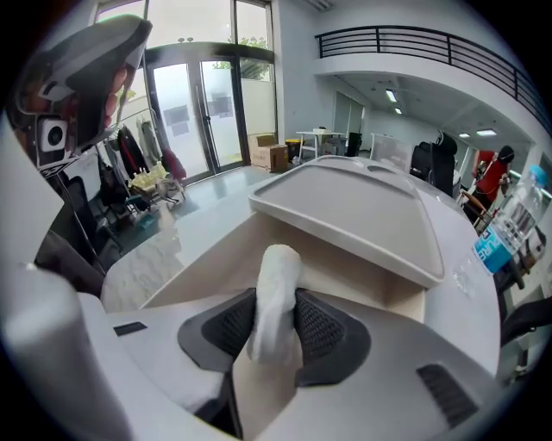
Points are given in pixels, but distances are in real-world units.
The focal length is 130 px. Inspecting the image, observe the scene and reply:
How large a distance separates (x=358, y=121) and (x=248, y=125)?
15.776 feet

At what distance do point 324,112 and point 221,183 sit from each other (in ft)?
11.734

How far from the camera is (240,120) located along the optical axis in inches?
82.56

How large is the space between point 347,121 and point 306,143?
269.1cm

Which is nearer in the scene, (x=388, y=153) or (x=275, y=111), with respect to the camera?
(x=388, y=153)

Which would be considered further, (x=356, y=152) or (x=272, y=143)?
(x=356, y=152)

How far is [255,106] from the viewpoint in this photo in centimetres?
214.0

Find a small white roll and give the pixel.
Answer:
(274, 285)

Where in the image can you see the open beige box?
(208, 259)

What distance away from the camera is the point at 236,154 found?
8.238ft

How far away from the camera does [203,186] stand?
211.0 cm

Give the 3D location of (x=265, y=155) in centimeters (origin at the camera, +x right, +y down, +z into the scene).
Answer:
(-22.5, -126.8, 224.6)

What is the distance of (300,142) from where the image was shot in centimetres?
255.2

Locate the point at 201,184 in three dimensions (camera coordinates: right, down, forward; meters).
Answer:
(-1.441, -0.727, 2.189)

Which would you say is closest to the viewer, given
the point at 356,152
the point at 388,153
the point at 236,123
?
the point at 388,153

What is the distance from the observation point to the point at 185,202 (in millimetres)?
1734

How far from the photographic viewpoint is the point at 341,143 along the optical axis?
10.971 feet

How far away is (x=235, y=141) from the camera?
2.336 metres

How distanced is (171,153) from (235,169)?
1353 millimetres
